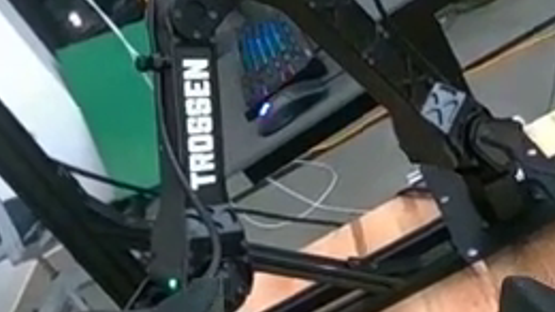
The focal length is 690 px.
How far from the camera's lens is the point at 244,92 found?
49.59 inches

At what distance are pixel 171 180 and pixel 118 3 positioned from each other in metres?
3.40

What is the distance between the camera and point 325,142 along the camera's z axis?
1109mm

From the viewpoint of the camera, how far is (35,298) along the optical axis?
11.367 feet

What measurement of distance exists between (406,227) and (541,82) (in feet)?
6.54

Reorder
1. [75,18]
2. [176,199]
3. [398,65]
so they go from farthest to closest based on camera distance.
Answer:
[75,18], [398,65], [176,199]

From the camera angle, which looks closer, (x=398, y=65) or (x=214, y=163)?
(x=214, y=163)

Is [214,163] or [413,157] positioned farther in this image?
[413,157]

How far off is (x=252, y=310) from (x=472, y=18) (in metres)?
2.89

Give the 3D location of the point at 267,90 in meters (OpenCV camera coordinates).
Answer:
(-0.015, -0.108, 1.175)

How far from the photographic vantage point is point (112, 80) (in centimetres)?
356.5

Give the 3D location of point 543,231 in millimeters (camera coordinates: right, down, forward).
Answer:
(261, 75, 668)

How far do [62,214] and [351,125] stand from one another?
56.3 centimetres

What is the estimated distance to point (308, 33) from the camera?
56.8 cm

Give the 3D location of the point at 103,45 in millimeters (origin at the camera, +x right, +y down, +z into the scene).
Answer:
(-864, -545, 3535)

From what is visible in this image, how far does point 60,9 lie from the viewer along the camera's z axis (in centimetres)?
368.2

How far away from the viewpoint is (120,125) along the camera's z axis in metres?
3.61

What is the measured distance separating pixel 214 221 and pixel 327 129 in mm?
608

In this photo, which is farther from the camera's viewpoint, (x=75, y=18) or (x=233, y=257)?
(x=75, y=18)

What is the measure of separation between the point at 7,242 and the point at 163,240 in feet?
8.31

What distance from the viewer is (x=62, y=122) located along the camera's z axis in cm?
363.1

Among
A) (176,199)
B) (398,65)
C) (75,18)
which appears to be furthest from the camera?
(75,18)

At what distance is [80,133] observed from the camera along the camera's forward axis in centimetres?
369.7
